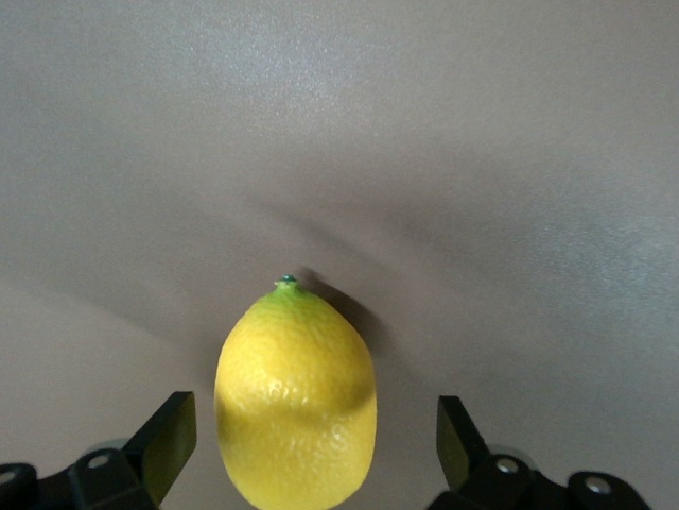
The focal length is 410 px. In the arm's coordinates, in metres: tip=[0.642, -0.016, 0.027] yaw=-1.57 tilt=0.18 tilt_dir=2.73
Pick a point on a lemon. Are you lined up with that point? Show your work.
Lemon: at (295, 401)
Where the gripper would land: (317, 415)
Offset right in the picture ≈ -0.002 m
Offset up in the picture ≈ 0.025 m
Picture right, in the arm's axes = (cos(yaw), sin(yaw)) = (cos(-1.57), sin(-1.57)) = (0.001, -1.000)
Picture up, in the arm's axes = (-sin(yaw), cos(yaw)) = (1.000, 0.001)
Move = offset right · picture right + offset up · picture up = -0.002 · (0.001, -1.000) + 0.025 · (1.000, 0.001) = (0.025, 0.002) m
New position = tip + move = (0.642, -0.016) + (0.025, 0.002) = (0.667, -0.014) m
Length of the move = √(0.025² + 0.002²) = 0.025 m
Lined up (within 0.02 m)? 0.025 ≥ 0.02, so no
